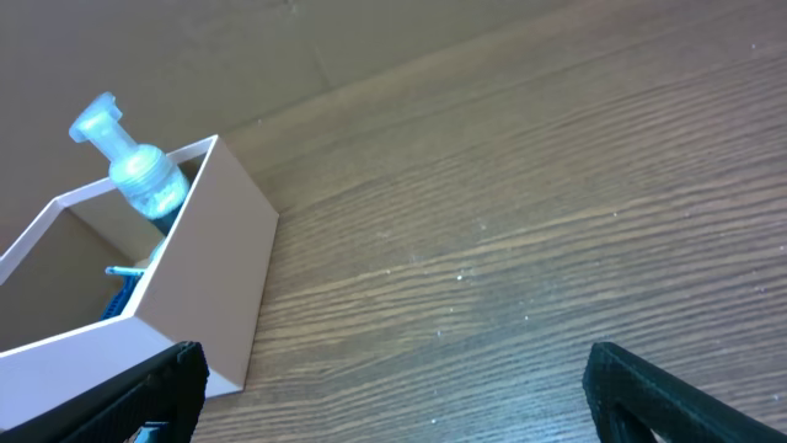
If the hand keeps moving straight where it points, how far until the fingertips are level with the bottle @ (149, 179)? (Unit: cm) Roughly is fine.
Approximately 21 centimeters.
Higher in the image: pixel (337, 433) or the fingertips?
In the image, the fingertips appear higher than pixel (337, 433).
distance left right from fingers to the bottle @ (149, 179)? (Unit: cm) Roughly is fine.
For the bottle @ (149, 179): 18 centimeters left.
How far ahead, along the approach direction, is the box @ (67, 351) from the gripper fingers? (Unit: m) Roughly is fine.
Estimated 0.10 meters.
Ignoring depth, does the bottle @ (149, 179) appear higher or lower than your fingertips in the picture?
The bottle @ (149, 179) is higher in the picture.
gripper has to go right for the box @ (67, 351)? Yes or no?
No
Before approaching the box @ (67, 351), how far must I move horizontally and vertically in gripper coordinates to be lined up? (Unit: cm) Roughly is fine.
You'd move 19 centimeters left and 9 centimeters down.
